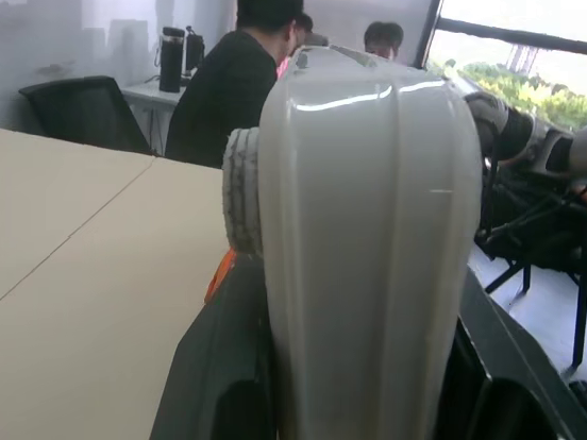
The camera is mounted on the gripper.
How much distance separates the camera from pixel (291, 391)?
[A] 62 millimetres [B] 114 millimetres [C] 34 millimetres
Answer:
[A] 62 millimetres
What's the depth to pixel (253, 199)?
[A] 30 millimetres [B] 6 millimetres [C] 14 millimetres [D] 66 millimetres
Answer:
[D] 66 millimetres
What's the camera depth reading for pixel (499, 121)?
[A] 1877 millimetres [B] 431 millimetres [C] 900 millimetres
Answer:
[B] 431 millimetres
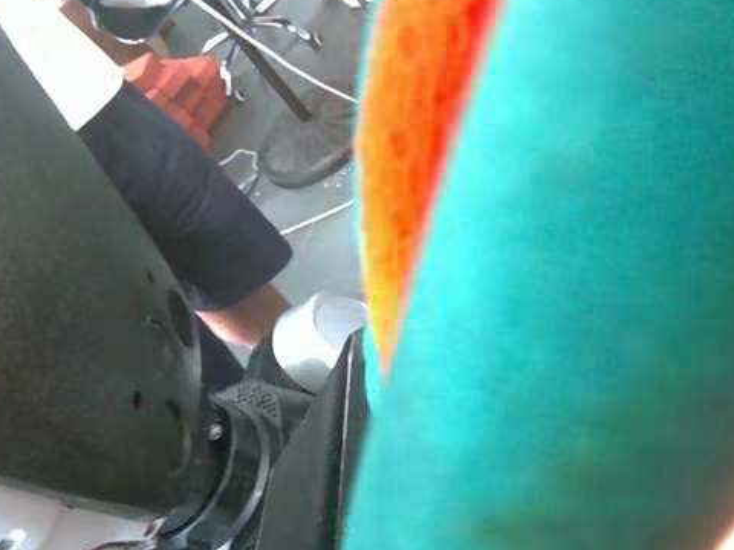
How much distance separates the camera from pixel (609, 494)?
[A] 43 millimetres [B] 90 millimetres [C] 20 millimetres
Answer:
[A] 43 millimetres
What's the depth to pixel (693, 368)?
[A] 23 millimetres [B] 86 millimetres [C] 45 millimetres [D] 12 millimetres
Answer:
[C] 45 millimetres
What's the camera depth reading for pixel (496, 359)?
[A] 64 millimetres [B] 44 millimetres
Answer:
[B] 44 millimetres
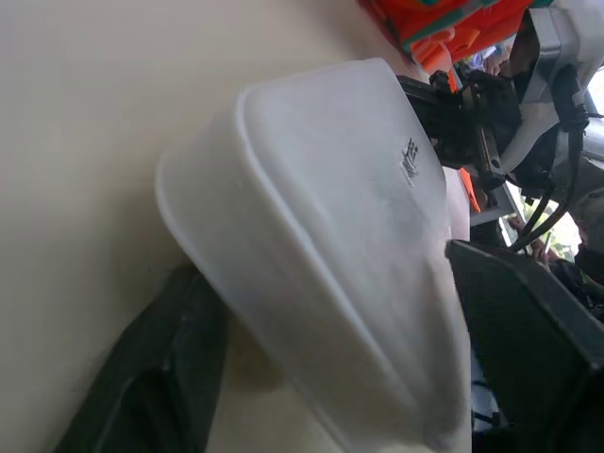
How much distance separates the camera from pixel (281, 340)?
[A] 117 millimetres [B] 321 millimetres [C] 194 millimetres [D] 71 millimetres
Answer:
[D] 71 millimetres
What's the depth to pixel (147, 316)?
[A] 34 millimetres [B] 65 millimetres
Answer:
[B] 65 millimetres
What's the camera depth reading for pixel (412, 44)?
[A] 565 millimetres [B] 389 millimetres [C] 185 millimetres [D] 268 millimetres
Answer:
[B] 389 millimetres
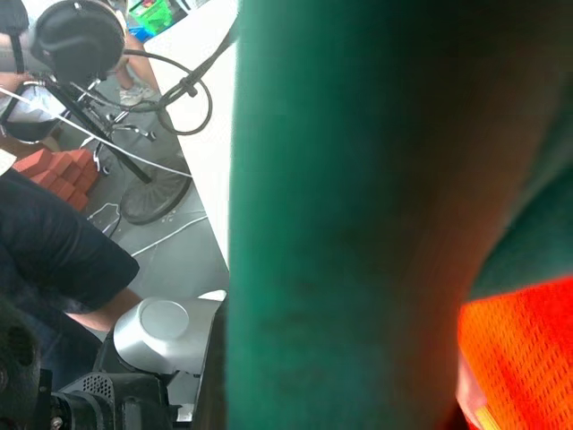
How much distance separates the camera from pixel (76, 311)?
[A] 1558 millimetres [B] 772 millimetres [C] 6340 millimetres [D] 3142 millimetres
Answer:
[B] 772 millimetres
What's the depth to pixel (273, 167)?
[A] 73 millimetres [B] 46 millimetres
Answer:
[A] 73 millimetres
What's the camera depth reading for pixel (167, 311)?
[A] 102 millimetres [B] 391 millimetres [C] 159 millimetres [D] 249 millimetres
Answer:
[B] 391 millimetres
